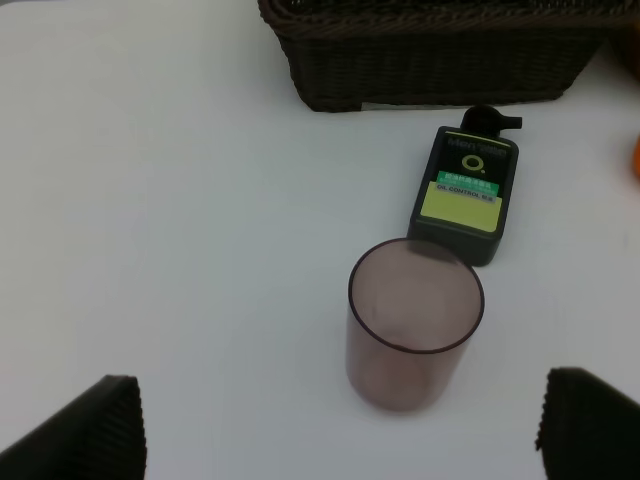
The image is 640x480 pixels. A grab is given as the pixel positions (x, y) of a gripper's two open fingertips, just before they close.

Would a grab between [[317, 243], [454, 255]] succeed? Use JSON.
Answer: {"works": false, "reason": "slips"}

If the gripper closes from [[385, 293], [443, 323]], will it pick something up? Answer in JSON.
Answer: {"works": false, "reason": "too_narrow"}

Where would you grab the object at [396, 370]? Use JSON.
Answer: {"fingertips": [[329, 294], [493, 341]]}

